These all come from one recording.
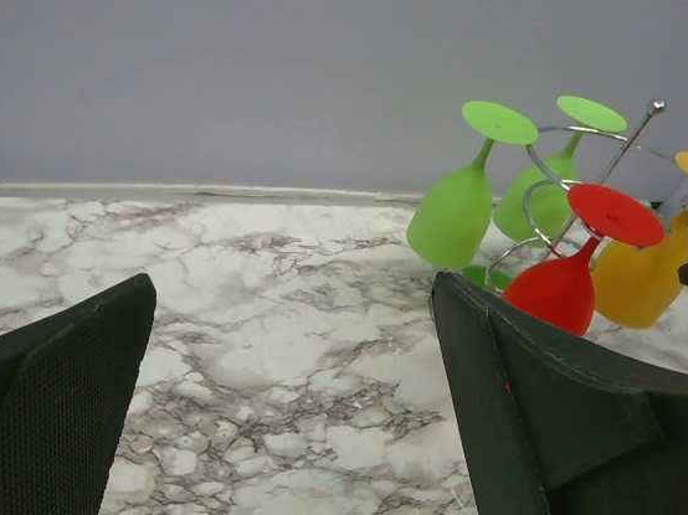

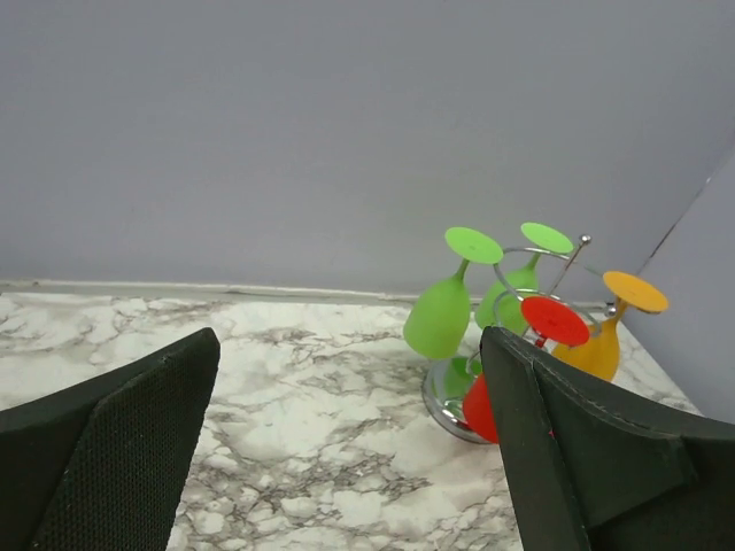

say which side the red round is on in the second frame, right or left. Right
